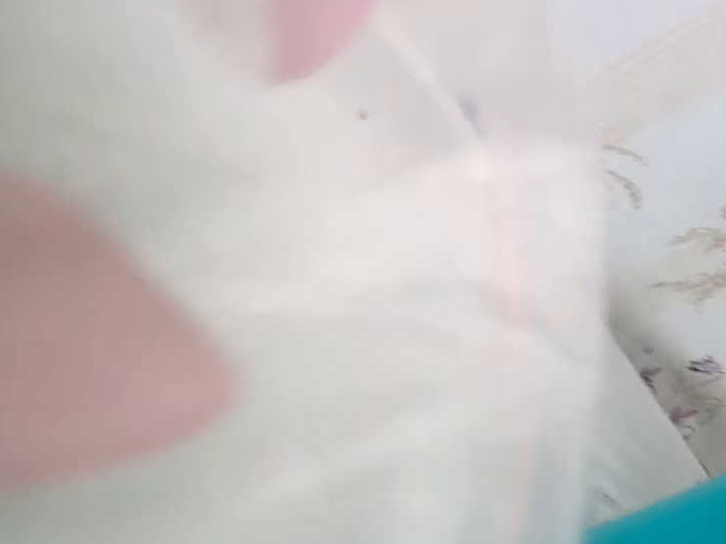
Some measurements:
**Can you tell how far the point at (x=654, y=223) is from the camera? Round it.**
around 0.38m

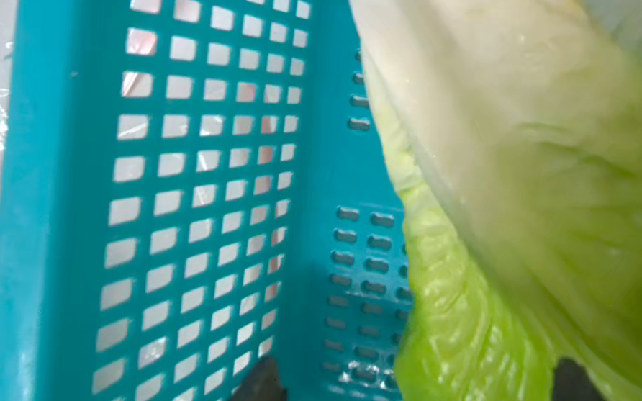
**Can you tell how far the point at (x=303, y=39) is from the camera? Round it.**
around 0.19m

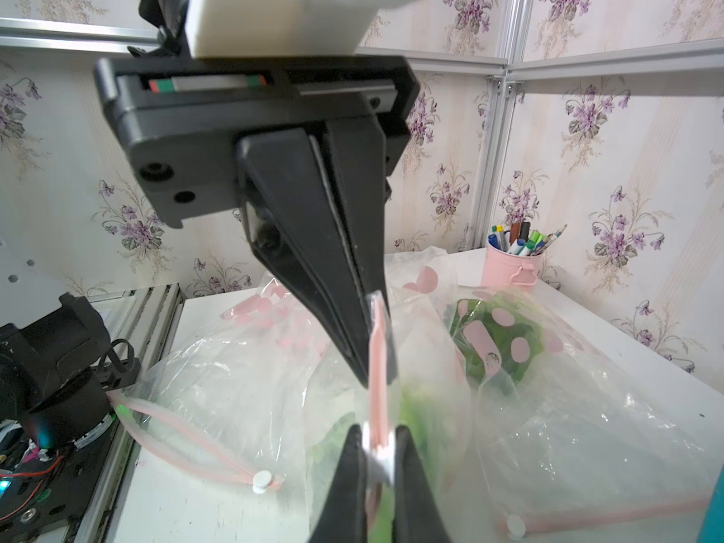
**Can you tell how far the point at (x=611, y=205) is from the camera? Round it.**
around 0.52m

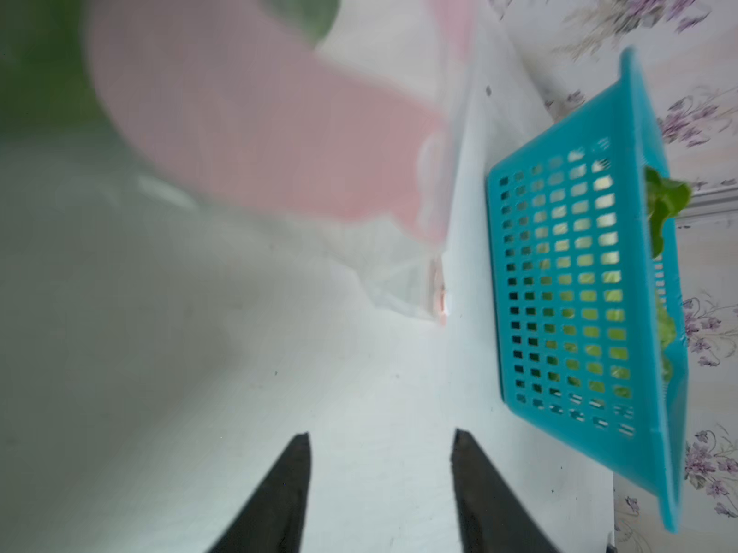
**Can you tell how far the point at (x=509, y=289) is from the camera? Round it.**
around 0.24m

